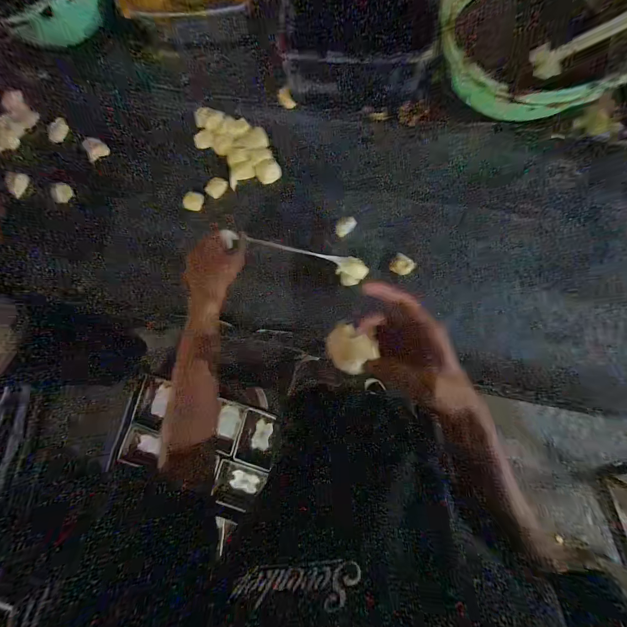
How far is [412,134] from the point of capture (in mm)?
615

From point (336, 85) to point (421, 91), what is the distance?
0.176 m

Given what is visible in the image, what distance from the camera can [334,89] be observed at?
632mm

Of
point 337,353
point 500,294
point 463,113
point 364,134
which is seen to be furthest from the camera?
point 364,134

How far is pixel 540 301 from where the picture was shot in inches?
17.05

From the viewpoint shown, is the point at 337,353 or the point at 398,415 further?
the point at 398,415

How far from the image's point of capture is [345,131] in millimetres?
644

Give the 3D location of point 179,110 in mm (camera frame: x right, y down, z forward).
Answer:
(-292, -442, 644)

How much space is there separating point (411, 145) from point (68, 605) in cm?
79.1

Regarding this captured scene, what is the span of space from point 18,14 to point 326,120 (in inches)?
33.98

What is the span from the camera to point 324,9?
57.5 cm

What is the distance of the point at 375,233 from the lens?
0.591 metres

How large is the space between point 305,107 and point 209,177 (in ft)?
0.853

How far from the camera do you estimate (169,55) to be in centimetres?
63.0

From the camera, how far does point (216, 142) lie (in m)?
0.655

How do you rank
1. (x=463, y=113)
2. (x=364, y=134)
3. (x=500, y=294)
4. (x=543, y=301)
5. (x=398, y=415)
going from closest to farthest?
(x=398, y=415), (x=543, y=301), (x=500, y=294), (x=463, y=113), (x=364, y=134)

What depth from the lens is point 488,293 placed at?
0.497 metres

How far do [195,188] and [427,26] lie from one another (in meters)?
0.536

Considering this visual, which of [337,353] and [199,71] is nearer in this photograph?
[337,353]

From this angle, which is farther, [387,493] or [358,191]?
[358,191]

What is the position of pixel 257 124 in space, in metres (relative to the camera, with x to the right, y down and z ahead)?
(-0.126, -0.423, 0.663)

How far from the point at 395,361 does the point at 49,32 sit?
89.7cm

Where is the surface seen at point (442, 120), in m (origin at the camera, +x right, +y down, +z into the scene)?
(0.258, -0.385, 0.588)
